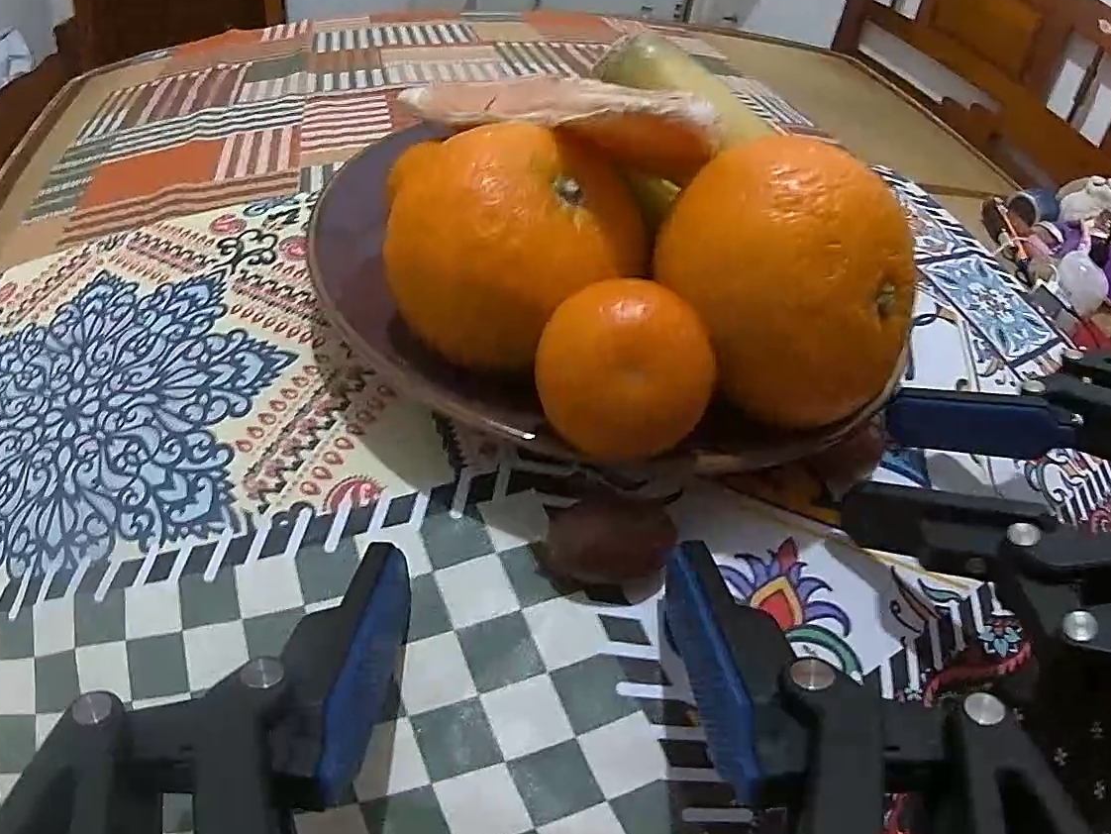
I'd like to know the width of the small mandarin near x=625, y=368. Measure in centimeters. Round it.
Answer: 3 cm
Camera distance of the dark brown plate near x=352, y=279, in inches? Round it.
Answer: 6 in
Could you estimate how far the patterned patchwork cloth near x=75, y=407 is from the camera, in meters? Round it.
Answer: 0.15 m
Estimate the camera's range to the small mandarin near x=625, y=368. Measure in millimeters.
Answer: 105 mm
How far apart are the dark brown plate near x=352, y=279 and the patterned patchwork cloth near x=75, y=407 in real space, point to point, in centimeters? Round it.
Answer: 10 cm
